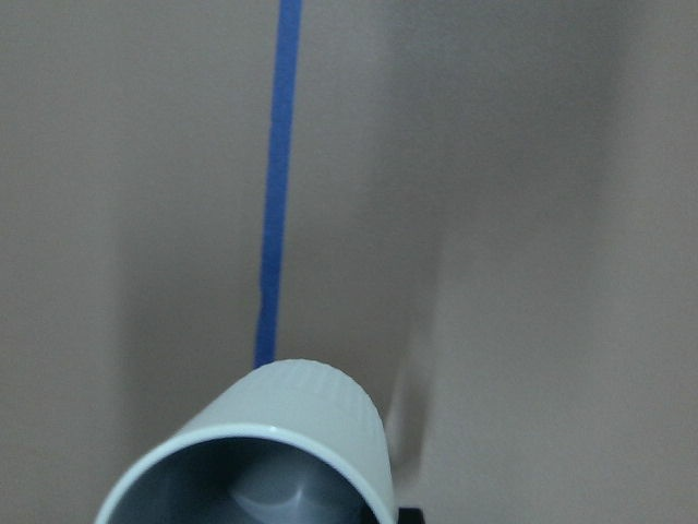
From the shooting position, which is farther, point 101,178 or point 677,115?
point 101,178

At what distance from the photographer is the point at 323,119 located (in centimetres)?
22.8

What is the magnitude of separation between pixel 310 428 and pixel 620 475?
0.174m

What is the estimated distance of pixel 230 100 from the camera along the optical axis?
23.1cm

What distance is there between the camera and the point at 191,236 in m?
0.240

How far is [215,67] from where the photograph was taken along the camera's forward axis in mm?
230

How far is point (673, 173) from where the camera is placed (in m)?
0.218

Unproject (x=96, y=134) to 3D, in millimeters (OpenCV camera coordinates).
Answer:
(-120, -59, 238)

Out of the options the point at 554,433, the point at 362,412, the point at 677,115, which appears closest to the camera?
the point at 362,412

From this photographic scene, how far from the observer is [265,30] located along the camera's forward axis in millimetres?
226

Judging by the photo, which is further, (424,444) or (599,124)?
(424,444)

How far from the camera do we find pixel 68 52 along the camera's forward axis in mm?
235

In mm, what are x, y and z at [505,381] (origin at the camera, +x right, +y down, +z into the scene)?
(72, 56, 235)

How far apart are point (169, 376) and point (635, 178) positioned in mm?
235

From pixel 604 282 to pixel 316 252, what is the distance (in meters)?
0.131

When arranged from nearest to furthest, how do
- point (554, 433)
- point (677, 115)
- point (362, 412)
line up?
1. point (362, 412)
2. point (677, 115)
3. point (554, 433)

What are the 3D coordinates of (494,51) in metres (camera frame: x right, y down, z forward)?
(0.062, -0.090, 0.219)

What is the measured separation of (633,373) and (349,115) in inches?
6.86

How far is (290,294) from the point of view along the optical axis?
0.239 m

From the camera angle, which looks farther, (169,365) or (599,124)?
(169,365)

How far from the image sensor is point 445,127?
0.224 meters

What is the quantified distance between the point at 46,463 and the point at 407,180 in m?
0.233

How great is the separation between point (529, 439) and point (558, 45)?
0.582 feet
